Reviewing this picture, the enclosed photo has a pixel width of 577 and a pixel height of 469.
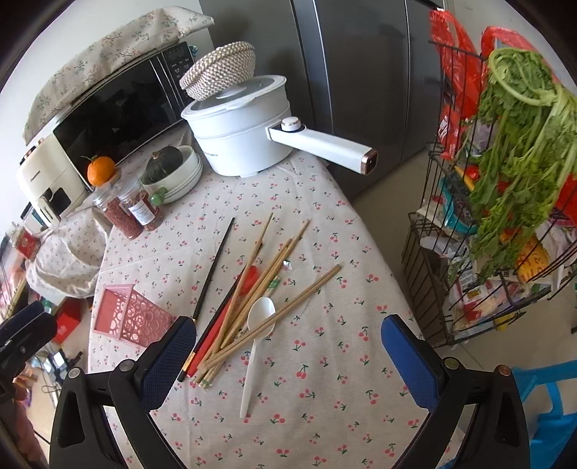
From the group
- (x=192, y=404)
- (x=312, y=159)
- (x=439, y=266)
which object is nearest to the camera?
(x=192, y=404)

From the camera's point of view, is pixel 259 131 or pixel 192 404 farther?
pixel 259 131

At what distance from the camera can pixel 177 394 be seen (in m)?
0.234

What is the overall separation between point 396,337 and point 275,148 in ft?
1.378

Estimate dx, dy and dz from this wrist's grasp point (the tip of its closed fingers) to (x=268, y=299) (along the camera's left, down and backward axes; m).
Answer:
(0.029, 0.023, -0.150)

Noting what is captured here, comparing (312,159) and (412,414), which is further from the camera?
(312,159)

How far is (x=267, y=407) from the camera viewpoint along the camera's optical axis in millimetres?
213

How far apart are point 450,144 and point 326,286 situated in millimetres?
278

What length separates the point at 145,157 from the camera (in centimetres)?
53.0

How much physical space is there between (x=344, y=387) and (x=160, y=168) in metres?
0.529

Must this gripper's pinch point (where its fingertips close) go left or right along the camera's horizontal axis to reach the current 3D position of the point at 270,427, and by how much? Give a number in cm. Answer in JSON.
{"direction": "left", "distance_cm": 2.4}

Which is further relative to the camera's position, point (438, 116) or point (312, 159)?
point (438, 116)

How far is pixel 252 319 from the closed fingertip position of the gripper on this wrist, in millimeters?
155

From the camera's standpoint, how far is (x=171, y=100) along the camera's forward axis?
442 mm

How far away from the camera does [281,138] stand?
1.187 feet

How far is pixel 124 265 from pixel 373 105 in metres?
0.760

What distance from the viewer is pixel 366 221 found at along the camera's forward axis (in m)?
0.697

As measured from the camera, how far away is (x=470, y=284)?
0.786ft

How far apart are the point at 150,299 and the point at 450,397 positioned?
416 mm

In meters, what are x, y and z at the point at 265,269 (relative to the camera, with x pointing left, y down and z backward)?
(0.035, 0.023, -0.319)

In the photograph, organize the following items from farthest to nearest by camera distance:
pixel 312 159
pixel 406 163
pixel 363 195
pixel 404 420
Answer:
pixel 406 163 > pixel 363 195 > pixel 312 159 > pixel 404 420

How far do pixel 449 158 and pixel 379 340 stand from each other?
0.901 feet

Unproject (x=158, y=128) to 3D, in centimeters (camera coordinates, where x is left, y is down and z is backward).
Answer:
(37.7, -35.8, -48.2)

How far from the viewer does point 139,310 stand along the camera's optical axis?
237 mm

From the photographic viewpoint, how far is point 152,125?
46.0cm

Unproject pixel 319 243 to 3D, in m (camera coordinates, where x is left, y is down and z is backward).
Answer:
(-0.044, -0.016, -0.333)

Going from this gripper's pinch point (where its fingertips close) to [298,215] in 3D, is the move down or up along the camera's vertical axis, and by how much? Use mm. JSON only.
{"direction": "up", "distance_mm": 101}
